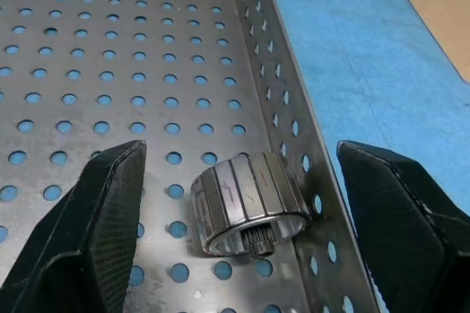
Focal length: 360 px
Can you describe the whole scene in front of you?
I see a cylindrical metal part with a small toothed gear or shaft at its end, lying in a perforated metal tray against the tray's side wall. My two black gripper fingers are on either side of the view. Beyond the tray is a light blue surface, with a patch of tan in the upper right corner.
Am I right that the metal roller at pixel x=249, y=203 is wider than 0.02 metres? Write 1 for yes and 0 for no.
1
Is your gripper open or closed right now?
My gripper is open.
